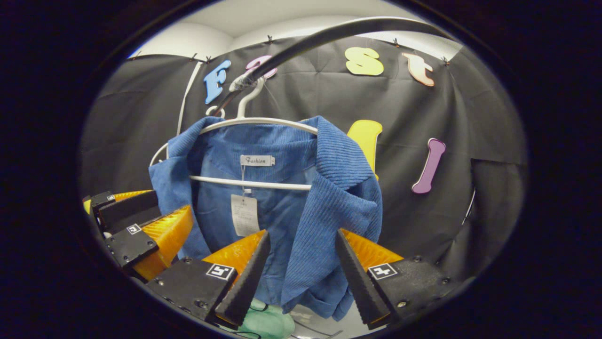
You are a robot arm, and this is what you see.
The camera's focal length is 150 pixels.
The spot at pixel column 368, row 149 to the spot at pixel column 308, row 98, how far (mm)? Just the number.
316
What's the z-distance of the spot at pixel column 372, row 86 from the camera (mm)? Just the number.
491
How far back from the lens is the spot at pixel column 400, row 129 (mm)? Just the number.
492
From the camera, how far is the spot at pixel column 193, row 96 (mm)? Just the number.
542
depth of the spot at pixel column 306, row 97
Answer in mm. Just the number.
517
